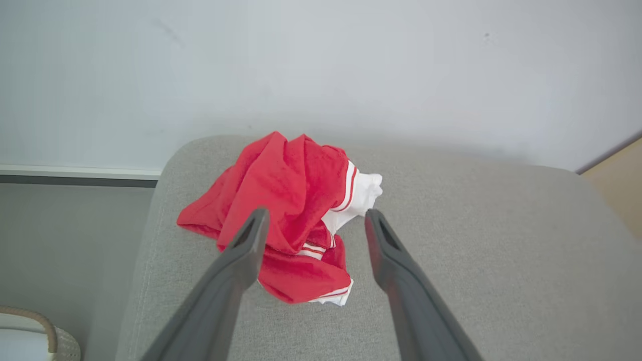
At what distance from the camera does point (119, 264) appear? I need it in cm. 56.6 cm
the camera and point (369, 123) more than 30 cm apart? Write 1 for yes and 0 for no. 1
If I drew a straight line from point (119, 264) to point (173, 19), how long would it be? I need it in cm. 54.0 cm
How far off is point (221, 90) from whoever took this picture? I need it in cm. 43.8 cm
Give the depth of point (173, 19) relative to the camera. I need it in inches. 13.4 in
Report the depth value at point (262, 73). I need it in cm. 41.6 cm
